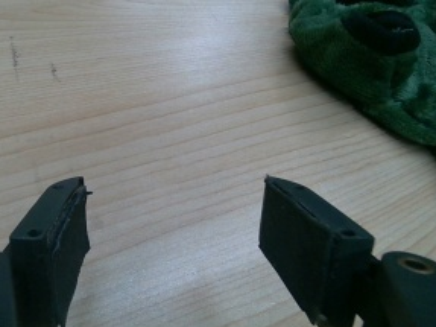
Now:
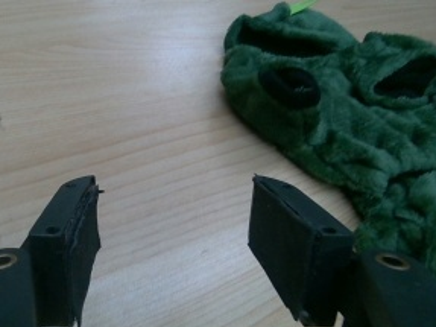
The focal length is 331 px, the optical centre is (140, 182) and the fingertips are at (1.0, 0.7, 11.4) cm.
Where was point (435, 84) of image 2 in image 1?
out of view
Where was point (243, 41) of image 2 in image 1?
out of view
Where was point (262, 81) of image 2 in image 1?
[347, 25]
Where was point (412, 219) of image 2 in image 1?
out of view
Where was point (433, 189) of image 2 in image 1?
out of view
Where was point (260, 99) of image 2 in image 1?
[344, 46]
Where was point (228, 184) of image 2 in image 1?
[302, 142]
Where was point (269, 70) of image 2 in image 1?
[356, 14]
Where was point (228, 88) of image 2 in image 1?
[302, 39]
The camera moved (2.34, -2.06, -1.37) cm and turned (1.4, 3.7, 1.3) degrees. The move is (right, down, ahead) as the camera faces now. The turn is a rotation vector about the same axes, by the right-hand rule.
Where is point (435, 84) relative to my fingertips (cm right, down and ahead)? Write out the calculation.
Same point in image 1: out of view, so can't triangulate
Depth by eye: about 22.4 cm
Right of the camera: about 20.2 cm
Down from the camera: about -6.7 cm
From the fingertips = (right, down, depth) - fingertips = (20.2, -6.7, 22.4) - (1.0, 0.7, 11.4) = (19.2, -7.4, 11.0) cm
Between the fingers? no
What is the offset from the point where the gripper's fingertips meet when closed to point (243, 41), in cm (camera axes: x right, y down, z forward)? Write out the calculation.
Same point in image 1: out of view, so can't triangulate
Depth by eye: about 26.4 cm
Right of the camera = (x - centre x) * depth / focal length = (243 - 140) * 26.4 / 331 = 8.2 cm
Down from the camera = (y - centre y) * depth / focal length = (41 - 182) * 26.4 / 331 = -11.2 cm
From the fingertips = (right, down, depth) - fingertips = (8.2, -11.2, 26.4) - (1.0, 0.7, 11.4) = (7.2, -11.9, 15.0) cm
Between the fingers? no
